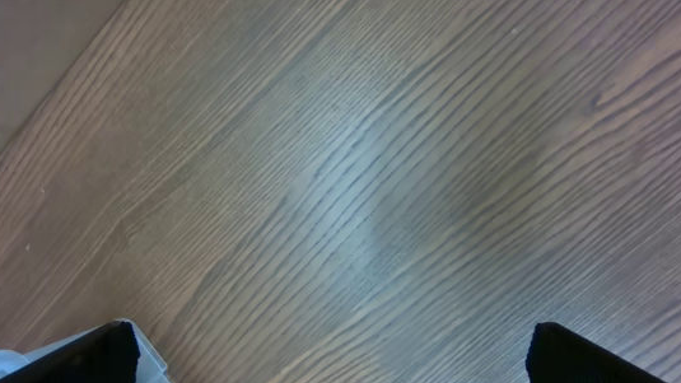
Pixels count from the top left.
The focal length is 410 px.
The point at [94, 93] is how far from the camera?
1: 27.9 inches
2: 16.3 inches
2
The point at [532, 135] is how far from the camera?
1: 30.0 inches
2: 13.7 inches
2
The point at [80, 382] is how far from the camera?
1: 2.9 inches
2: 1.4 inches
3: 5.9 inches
1
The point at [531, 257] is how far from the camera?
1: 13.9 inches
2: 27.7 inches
1
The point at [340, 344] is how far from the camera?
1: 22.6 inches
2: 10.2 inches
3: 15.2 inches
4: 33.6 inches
3
